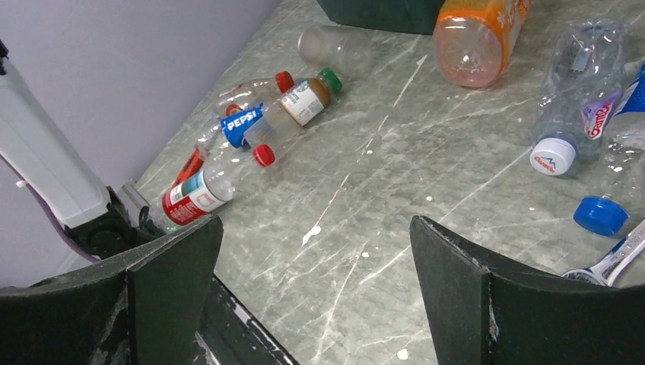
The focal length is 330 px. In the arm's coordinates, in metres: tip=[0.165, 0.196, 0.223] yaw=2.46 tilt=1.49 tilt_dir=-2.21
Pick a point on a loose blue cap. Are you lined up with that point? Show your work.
Loose blue cap: at (602, 215)
Where the gripper would land, going straight down: (437, 318)
Offset right in the picture: about 0.144 m
Offset up in the picture: about 0.053 m
Picture right, in the arm's axes = (cos(yaw), sin(yaw)) = (cos(2.46), sin(2.46)) = (-0.777, 0.630)
Picture up, in the arm's axes = (-sin(yaw), cos(yaw)) = (-0.630, -0.777)
Move = offset right * picture right + offset up * picture up = 0.144 * (-0.777, 0.630) + 0.053 * (-0.630, -0.777) = (-0.145, 0.050) m
Target = tip + move = (0.165, 0.196) + (-0.145, 0.050) = (0.020, 0.246) m
Distance to move = sqrt((-0.145)^2 + 0.050^2) = 0.153 m
Lined up (within 0.02 m)? 0.153 >= 0.02, so no
